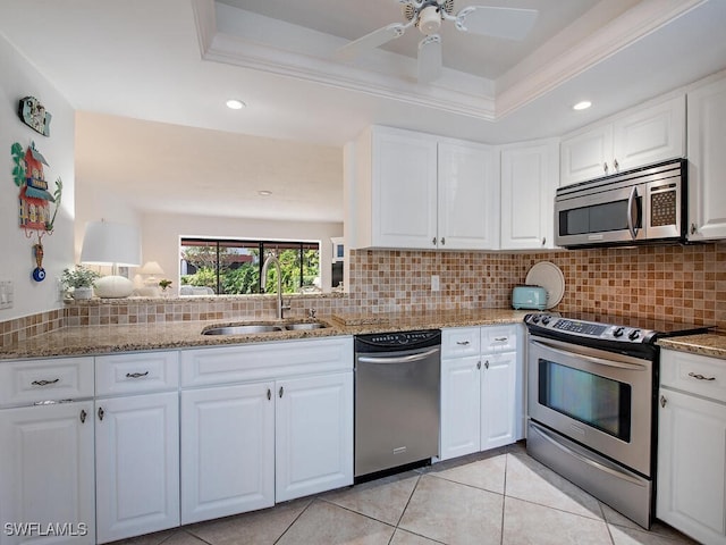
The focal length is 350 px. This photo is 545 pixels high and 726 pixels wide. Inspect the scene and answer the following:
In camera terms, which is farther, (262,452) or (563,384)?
(563,384)

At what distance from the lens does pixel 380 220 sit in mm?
2277

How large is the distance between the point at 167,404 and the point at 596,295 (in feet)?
9.15

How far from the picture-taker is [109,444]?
150 cm

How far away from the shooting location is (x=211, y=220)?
772 centimetres

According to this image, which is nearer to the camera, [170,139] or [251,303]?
[251,303]

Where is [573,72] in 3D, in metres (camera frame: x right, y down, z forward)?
(1.03, -0.98, 1.72)

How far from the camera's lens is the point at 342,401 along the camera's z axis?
1889 mm

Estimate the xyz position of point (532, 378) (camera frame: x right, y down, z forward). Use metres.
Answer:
(1.12, 0.70, 2.30)

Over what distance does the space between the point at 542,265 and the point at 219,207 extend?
5645 millimetres

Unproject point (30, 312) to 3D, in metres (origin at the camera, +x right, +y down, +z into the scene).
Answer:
(-1.58, 0.19, 1.66)

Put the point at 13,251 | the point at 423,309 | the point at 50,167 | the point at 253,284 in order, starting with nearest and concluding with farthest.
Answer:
the point at 13,251 < the point at 50,167 < the point at 423,309 < the point at 253,284

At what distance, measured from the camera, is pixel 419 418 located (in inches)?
81.3

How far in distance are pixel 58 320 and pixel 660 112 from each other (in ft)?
11.3

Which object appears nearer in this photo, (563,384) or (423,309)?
(563,384)

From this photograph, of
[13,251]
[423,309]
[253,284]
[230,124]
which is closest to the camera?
[13,251]

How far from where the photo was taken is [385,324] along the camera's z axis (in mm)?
2104

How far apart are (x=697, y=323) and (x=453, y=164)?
1716 mm

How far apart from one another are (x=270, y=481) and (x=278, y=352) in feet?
2.12

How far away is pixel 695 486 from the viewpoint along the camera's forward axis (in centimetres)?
151

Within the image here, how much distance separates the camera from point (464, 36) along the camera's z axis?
1.82 meters

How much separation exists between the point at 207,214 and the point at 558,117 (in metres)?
6.88

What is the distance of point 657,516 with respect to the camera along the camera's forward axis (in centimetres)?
163
